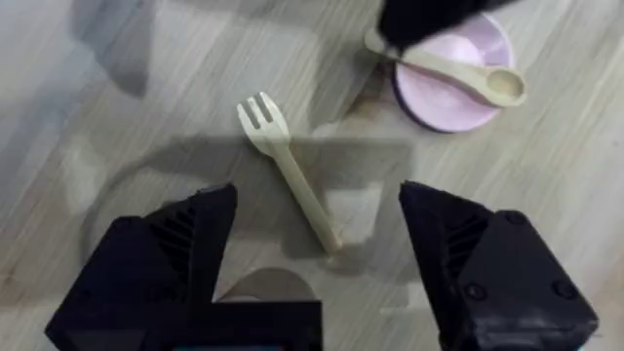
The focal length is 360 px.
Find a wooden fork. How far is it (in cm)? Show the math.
Location: (265, 127)
Edges: (249, 97), (333, 252)
Size in the image = sqrt((333 - 249)**2 + (252 - 97)**2) = 176 px
Physical size ~ 11.3 cm
Depth = focal length * physical size / size in the image = 360 * 11.3 / 176 = 23.1 cm
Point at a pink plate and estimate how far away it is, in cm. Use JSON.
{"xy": [475, 44], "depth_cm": 22.9}
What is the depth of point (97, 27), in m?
0.207
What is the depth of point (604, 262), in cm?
26.4
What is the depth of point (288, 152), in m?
0.225
